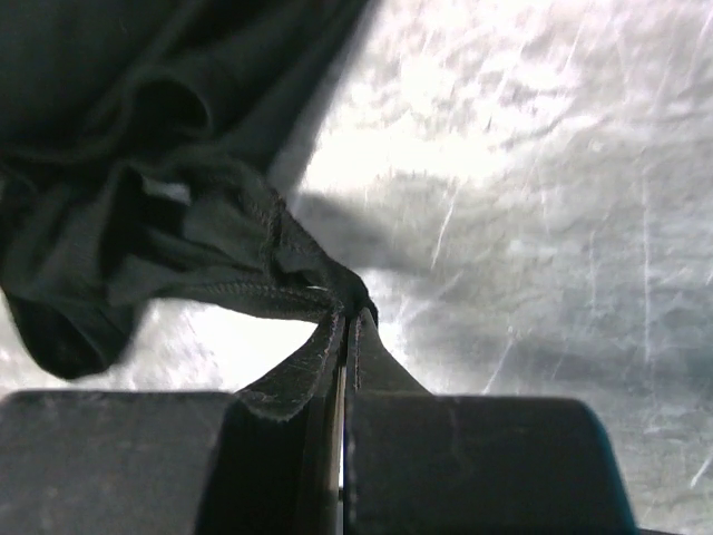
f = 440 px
(1) what is distance of point (644, 240) to the camera
(in m) A rough figure will do. Just the number.
Solution: 0.19
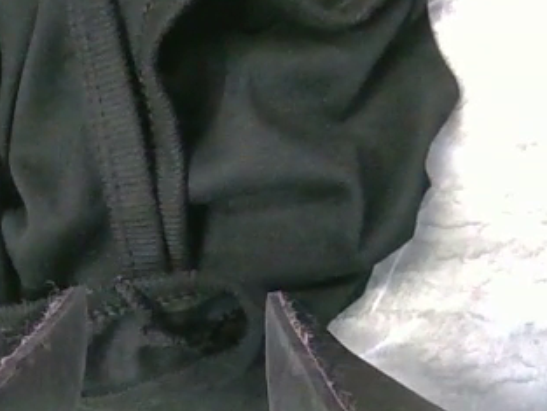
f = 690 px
(2) what is distance of point (35, 35) to the camera
(in m) A rough figure will do. Just the number.
Solution: 0.19
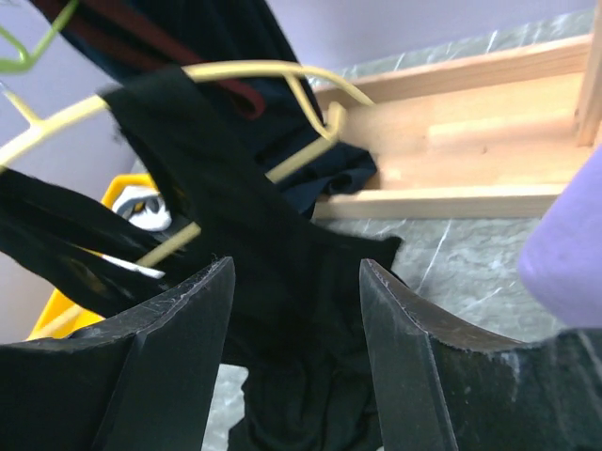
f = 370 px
(3) what is distance of point (512, 274) to the camera
(in m) A rough figure will do. Just the number.
Solution: 0.42
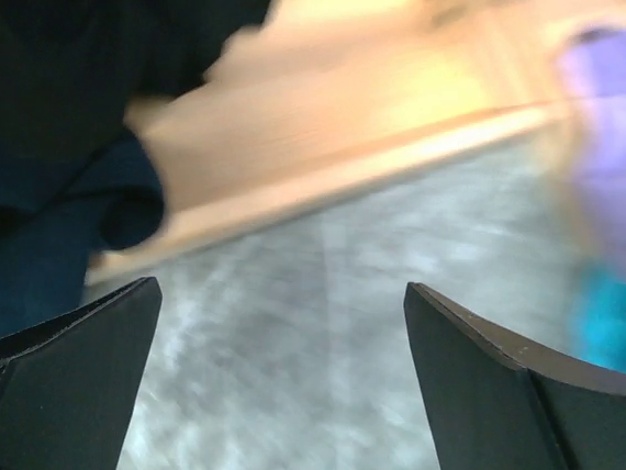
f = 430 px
(4) what is distance of point (379, 8) to the camera
(in m) A rough figure will do. Just the number.
Solution: 0.35
